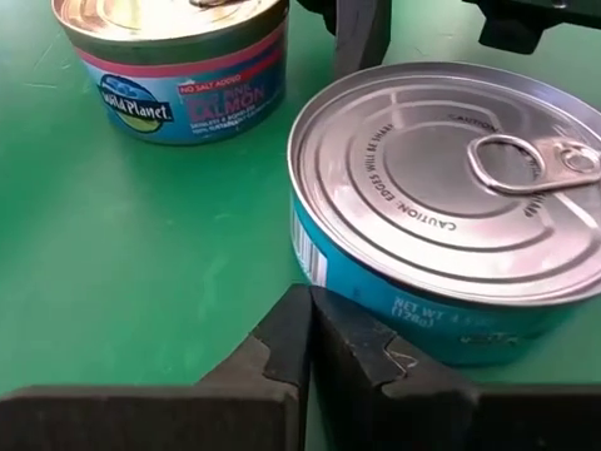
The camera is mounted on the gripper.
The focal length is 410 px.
Input: If I'm looking through this camera, how far away is the salmon tin at pixel (173, 63)?
Output: about 12.3 cm
Input: Is the spot at pixel (577, 113) less than 20 cm away from where the picture was taken?
Output: yes
Input: For this image, determine the depth of the spot at pixel (368, 417).
Output: about 6.2 cm
